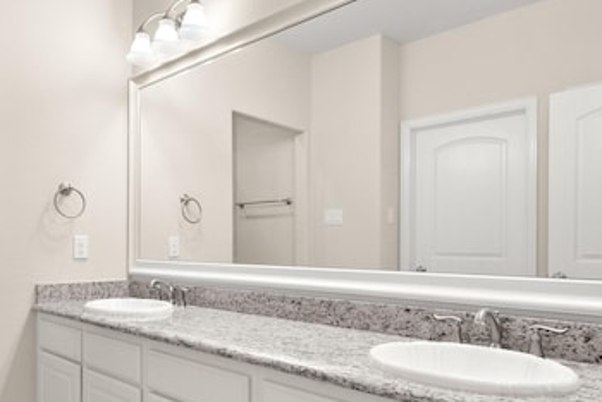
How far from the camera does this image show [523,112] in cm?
152

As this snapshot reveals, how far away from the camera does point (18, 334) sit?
222cm

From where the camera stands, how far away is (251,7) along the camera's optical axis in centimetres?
223

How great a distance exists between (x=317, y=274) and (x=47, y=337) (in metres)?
1.31

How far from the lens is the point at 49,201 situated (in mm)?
2368

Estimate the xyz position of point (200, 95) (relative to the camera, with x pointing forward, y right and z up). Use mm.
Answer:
(2471, -497, 506)

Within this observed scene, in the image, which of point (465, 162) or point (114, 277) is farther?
point (114, 277)

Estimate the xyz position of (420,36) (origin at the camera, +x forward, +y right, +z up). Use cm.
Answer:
(174, 37, 52)

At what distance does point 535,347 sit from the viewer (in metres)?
1.34

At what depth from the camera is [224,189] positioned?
2.34 m

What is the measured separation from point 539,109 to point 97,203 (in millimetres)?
2037

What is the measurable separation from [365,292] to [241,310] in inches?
23.9

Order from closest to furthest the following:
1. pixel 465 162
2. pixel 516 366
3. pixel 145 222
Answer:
pixel 516 366
pixel 465 162
pixel 145 222

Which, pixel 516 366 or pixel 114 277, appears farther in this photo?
pixel 114 277

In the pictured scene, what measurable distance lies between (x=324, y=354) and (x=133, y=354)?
0.75 m

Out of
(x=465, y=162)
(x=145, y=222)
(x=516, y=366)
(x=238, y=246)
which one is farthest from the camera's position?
(x=145, y=222)

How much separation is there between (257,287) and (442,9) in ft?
3.96

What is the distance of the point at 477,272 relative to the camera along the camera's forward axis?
5.08 feet

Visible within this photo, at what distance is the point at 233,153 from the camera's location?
2315mm

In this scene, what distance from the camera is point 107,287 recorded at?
2.56 m

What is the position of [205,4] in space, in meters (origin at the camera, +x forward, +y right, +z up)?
(2.44, -0.46, 0.91)

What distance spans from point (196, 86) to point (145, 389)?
1.48 metres
